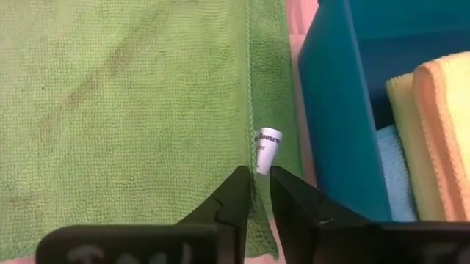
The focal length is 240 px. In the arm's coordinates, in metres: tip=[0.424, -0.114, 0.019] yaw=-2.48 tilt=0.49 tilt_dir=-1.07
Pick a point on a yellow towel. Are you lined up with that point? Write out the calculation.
Yellow towel: pixel (441, 78)
Spot straight below the gripper: (255, 172)
Gap right in the picture ~ 0.077 m
Gap up in the picture ~ 0.042 m
Picture right, in the arm's axes = (cos(yaw), sin(yaw)) = (cos(-2.48), sin(-2.48)) = (-0.789, -0.614)
Picture up, in the arm's axes = (-sin(yaw), cos(yaw)) = (0.614, -0.789)
Move = gap right * picture right + gap up * picture up = 0.077 * (-0.789, -0.614) + 0.042 * (0.614, -0.789) = (-0.035, -0.080) m
Target = tip + move = (0.424, -0.114) + (-0.035, -0.080) = (0.389, -0.194) m
Distance to move = sqrt((-0.035)**2 + (-0.080)**2) = 0.087 m
Lined up (within 0.02 m)? 0.087 >= 0.02, so no
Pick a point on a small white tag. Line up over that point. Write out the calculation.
Small white tag: pixel (269, 136)
Spot straight below the gripper: (255, 172)
Gap right in the picture ~ 0.008 m
Gap up in the picture ~ 0.019 m
Picture right, in the arm's axes = (cos(yaw), sin(yaw)) = (cos(-2.48), sin(-2.48)) = (-0.789, -0.614)
Picture up, in the arm's axes = (-sin(yaw), cos(yaw)) = (0.614, -0.789)
Move = gap right * picture right + gap up * picture up = 0.008 * (-0.789, -0.614) + 0.019 * (0.614, -0.789) = (0.005, -0.020) m
Target = tip + move = (0.424, -0.114) + (0.005, -0.020) = (0.429, -0.134) m
Distance to move = sqrt(0.005**2 + (-0.020)**2) = 0.021 m
Lined up to begin with (within 0.02 m)? 0.021 >= 0.02, so no
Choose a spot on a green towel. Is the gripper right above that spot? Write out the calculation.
Green towel: pixel (145, 81)
Spot straight below the gripper: (255, 172)
Gap right in the picture ~ -0.060 m
Gap up in the picture ~ 0.051 m
Picture right, in the arm's axes = (cos(yaw), sin(yaw)) = (cos(-2.48), sin(-2.48)) = (-0.789, -0.614)
Picture up, in the arm's axes = (-sin(yaw), cos(yaw)) = (0.614, -0.789)
Move = gap right * picture right + gap up * picture up = -0.060 * (-0.789, -0.614) + 0.051 * (0.614, -0.789) = (0.079, -0.003) m
Target = tip + move = (0.424, -0.114) + (0.079, -0.003) = (0.503, -0.117) m
Distance to move = sqrt(0.079**2 + (-0.003)**2) = 0.079 m
Lined up (within 0.02 m)? 0.079 >= 0.02, so no
